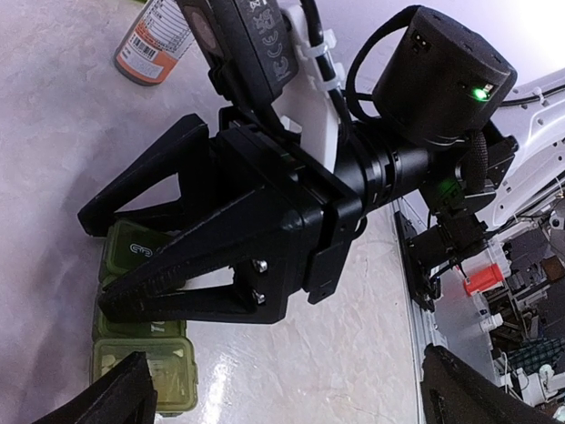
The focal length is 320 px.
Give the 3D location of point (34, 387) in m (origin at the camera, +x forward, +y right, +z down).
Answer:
(0.089, -0.100, 0.071)

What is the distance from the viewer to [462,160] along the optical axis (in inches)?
7.21

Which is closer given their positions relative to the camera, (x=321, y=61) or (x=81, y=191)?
(x=321, y=61)

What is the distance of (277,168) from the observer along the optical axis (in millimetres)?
125

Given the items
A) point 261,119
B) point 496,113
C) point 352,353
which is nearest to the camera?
point 261,119

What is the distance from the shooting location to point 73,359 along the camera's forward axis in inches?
4.29

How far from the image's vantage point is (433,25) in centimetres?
12.0

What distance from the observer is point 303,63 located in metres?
0.11

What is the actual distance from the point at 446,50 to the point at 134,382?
0.18 metres

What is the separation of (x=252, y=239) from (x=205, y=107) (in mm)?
226

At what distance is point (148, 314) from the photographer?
11.3 centimetres

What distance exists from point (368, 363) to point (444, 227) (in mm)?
281

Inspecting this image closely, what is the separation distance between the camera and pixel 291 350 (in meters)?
0.21

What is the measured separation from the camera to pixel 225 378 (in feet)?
0.53

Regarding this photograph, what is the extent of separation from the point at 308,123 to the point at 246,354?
13.7 centimetres

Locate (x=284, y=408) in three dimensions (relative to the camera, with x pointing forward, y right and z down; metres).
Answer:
(0.176, 0.001, 0.122)

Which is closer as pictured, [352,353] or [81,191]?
[81,191]

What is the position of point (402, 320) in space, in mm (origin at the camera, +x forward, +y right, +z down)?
(366, 149, 135)

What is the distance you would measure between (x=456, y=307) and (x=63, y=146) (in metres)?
0.69

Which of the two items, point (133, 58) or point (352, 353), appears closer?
point (133, 58)

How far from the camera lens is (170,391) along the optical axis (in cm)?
11.0

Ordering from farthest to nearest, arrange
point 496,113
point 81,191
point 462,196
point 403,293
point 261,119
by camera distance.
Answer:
point 403,293, point 496,113, point 462,196, point 81,191, point 261,119

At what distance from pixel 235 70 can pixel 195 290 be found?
88 millimetres
